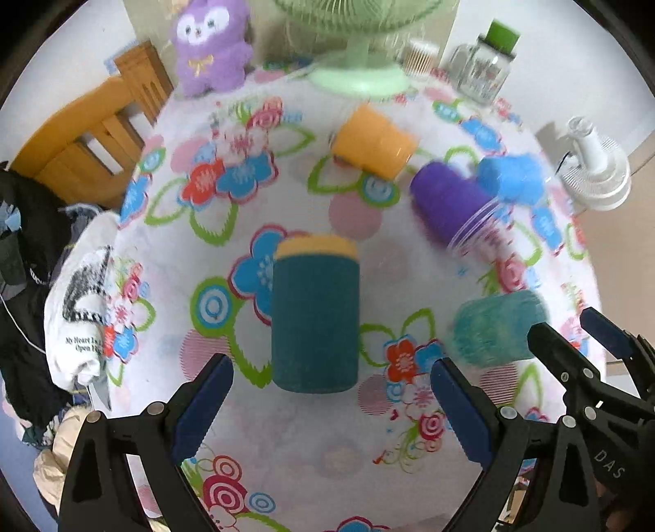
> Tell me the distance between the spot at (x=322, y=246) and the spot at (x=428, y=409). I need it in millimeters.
approx. 173 mm
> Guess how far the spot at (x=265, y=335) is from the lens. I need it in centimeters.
approx. 21.3 cm
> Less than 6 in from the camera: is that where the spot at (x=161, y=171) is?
no
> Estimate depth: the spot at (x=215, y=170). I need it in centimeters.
approx. 25.7 cm
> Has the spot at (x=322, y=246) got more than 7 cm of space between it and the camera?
yes
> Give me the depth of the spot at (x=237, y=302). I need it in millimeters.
approx. 220 mm
